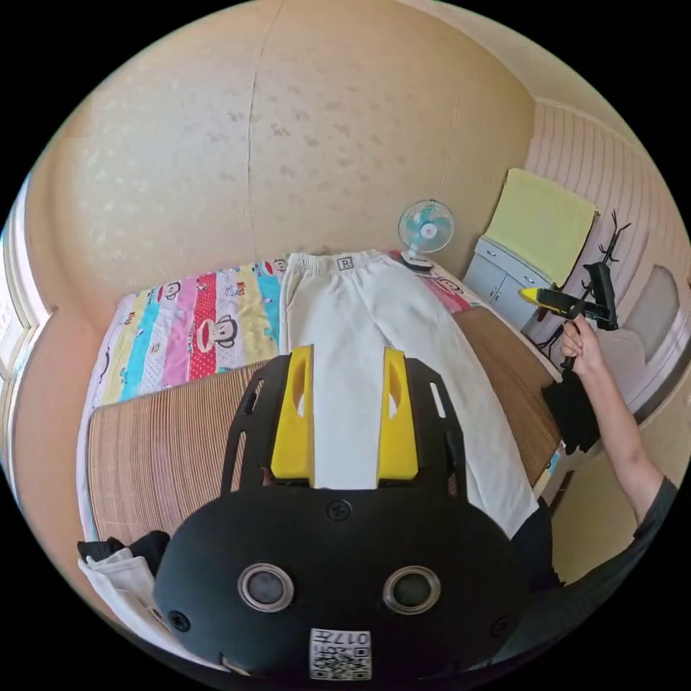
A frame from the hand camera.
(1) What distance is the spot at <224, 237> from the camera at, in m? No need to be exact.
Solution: 0.77 m
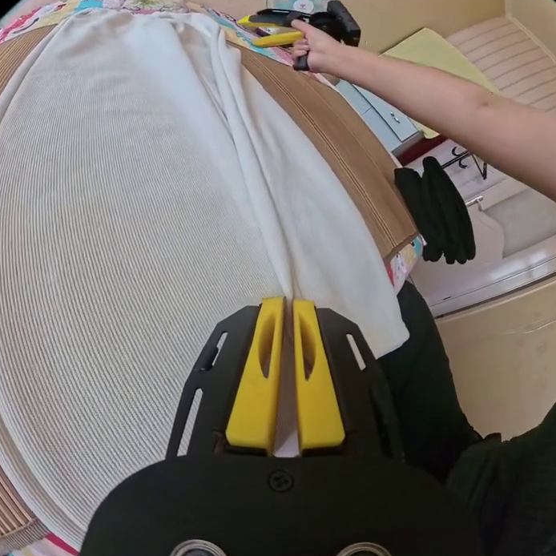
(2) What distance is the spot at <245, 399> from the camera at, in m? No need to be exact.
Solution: 0.07 m
